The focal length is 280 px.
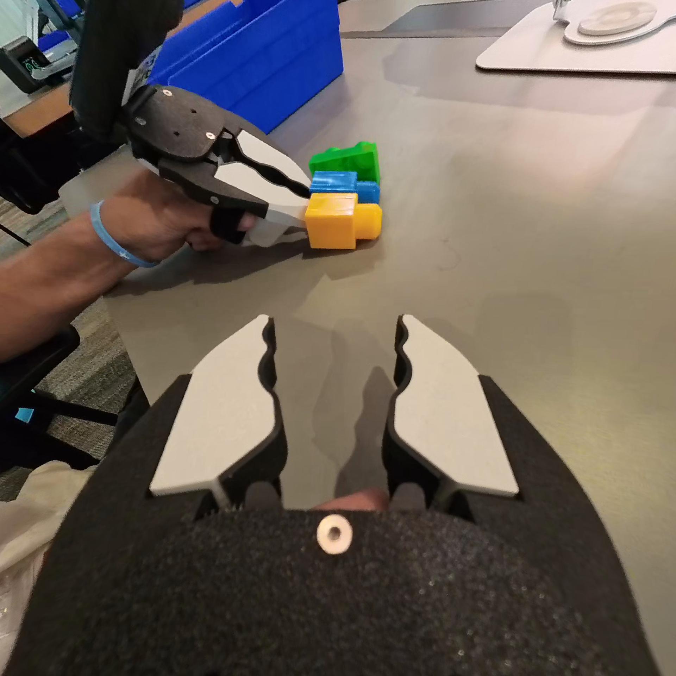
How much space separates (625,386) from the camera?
14.2cm

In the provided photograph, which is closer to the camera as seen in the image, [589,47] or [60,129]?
[589,47]

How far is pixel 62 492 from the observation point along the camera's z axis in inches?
12.01

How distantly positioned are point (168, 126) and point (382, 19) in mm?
592

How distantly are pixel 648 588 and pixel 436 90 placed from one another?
0.459m

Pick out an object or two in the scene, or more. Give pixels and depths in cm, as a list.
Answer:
- grey table [512, 219]: 21.4 cm

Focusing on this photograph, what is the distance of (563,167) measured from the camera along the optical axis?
226 mm

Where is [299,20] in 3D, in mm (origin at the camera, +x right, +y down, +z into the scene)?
(-49, -399, 356)

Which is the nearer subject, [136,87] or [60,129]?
[136,87]

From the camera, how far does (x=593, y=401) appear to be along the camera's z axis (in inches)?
5.59

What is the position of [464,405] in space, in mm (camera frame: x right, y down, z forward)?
(35, 19, 80)

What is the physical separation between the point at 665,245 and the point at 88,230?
0.419 meters

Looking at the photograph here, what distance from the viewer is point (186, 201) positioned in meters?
0.225

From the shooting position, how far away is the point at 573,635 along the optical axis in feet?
0.129

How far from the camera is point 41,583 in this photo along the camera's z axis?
0.046m

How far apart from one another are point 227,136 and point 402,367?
23.2cm

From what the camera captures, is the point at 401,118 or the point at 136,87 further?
the point at 401,118

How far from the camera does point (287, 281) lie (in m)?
0.245
